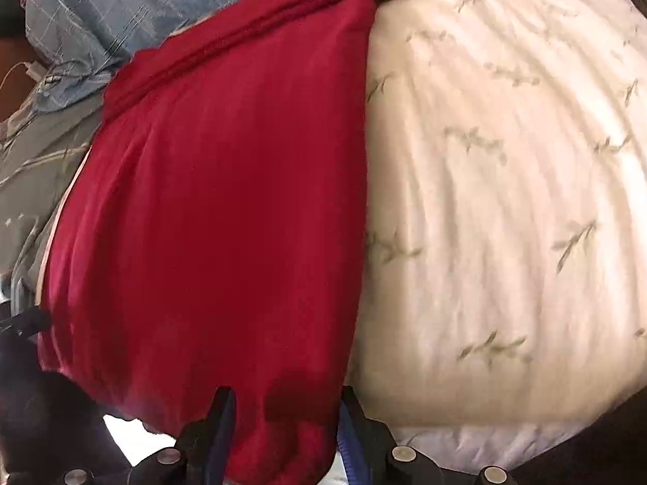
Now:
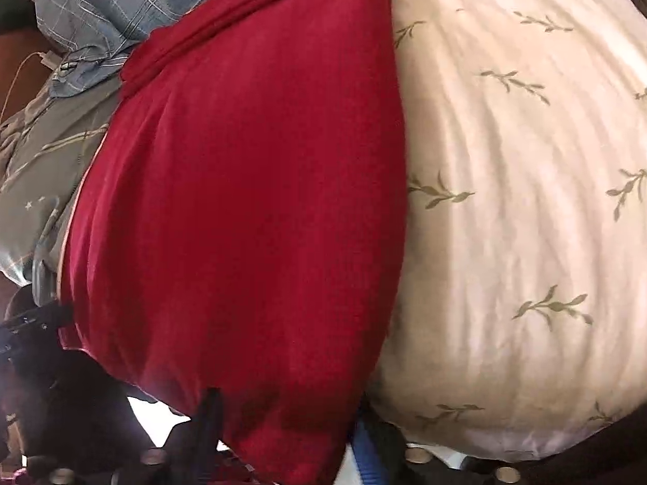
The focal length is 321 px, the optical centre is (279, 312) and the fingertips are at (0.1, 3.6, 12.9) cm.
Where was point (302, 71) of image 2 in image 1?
[280, 114]
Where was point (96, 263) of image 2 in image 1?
[77, 287]
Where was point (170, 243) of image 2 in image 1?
[153, 278]
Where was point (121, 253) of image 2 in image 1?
[105, 282]
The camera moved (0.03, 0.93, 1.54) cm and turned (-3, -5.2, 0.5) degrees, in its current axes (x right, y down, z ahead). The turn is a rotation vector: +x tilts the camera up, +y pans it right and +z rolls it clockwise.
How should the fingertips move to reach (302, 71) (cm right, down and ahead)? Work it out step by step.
Same point in image 1: (280, 114)
Lens distortion: too large to triangulate
Depth ≈ 11.0 cm
Right of the camera ≈ 1.0 cm
Down from the camera ≈ -10.5 cm
From the fingertips = (right, down, depth) - fingertips = (1.0, -10.5, 11.0) - (0.1, 3.6, 12.9) = (0.9, -14.1, -1.9) cm
Between the fingers? no
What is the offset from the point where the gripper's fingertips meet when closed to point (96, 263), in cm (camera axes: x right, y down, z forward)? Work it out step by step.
Same point in image 1: (77, 287)
Lens distortion: too large to triangulate
Depth ≈ 18.8 cm
Right of the camera ≈ -12.2 cm
Down from the camera ≈ -3.3 cm
From the fingertips = (right, down, depth) - fingertips = (-12.2, -3.3, 18.8) - (0.1, 3.6, 12.9) = (-12.3, -6.9, 5.9) cm
Between the fingers? no
